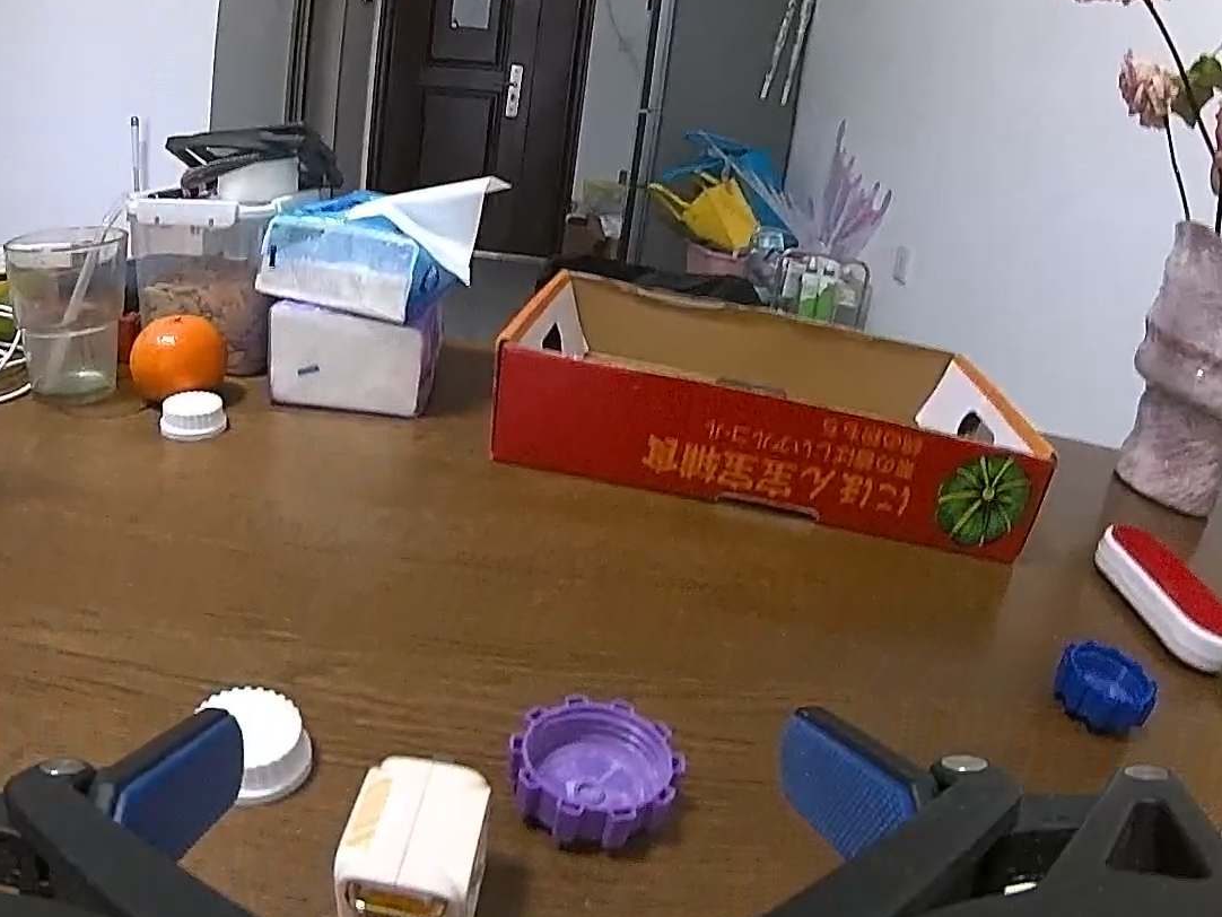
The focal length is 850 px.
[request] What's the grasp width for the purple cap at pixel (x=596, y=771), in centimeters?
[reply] 5.3 centimeters.
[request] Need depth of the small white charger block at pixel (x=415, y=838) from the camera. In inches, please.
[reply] 7.7 inches.
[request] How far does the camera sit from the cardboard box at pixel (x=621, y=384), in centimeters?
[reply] 45.1 centimeters.
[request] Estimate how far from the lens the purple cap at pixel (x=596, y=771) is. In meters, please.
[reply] 0.264 meters.
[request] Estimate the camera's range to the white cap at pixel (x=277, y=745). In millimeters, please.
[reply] 252 millimeters.
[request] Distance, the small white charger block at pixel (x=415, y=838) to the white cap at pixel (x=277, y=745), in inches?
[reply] 3.0 inches.
